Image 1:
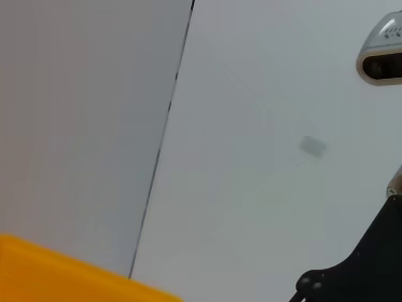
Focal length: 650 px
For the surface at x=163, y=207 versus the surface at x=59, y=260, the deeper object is the surface at x=163, y=207.
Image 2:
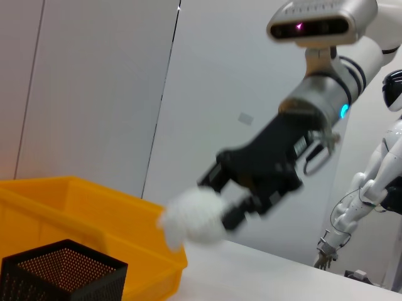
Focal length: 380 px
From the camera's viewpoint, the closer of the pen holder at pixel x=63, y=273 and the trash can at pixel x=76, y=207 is the pen holder.
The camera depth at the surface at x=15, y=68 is 46.0 cm.
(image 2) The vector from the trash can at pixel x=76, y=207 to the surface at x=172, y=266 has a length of 17.7 cm.
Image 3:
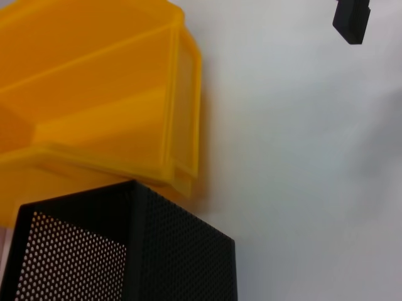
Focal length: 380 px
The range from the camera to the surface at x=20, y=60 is 32.2 cm.
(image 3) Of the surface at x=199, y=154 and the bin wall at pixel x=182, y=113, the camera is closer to the bin wall at pixel x=182, y=113.
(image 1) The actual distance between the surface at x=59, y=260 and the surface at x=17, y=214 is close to 10.2 cm.
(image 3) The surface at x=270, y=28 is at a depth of 31.5 cm.
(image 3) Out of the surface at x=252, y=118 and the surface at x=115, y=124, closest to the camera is the surface at x=252, y=118.
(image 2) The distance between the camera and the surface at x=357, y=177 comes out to 216.5 cm.
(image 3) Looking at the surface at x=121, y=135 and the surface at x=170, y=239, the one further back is the surface at x=121, y=135.
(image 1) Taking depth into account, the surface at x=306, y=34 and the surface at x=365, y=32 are 7.3 cm apart.
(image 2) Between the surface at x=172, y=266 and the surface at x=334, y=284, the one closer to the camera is the surface at x=172, y=266.
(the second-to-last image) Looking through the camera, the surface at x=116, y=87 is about 67.5 cm away.
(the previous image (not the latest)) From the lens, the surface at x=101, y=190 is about 54.3 cm away.
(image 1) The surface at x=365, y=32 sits 80.1 cm from the camera.
